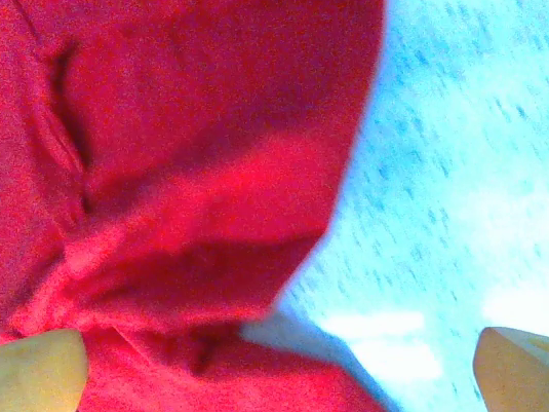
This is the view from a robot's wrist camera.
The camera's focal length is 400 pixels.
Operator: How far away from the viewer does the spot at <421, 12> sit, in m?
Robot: It's roughly 0.146 meters from the lens.
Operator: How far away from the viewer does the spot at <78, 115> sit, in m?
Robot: It's roughly 0.178 meters from the lens.
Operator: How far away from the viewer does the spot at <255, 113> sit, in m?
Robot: It's roughly 0.161 meters from the lens.
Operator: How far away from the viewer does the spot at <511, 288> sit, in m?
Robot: It's roughly 0.154 meters from the lens.
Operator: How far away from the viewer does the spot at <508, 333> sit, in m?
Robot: It's roughly 0.085 meters from the lens.
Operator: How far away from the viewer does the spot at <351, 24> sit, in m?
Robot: It's roughly 0.149 meters from the lens.
